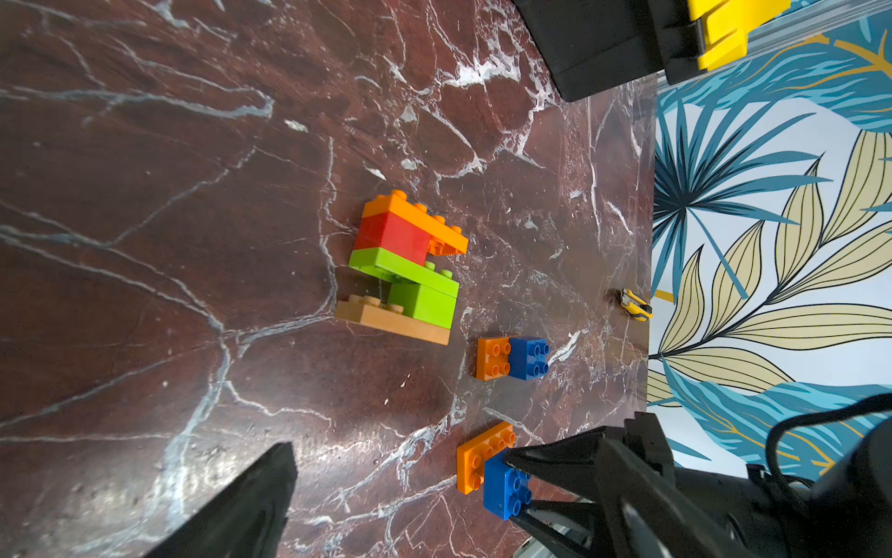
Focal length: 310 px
Ignoring sideways offset, the orange oblong brick at (472, 454) is ahead of the fingertips along the tool axis by 0.100 meters.
The separation between the fingertips and the small blue lego brick at (506, 493) measures 0.161 meters.
The side of the gripper that the orange oblong brick at (472, 454) is on is the right.
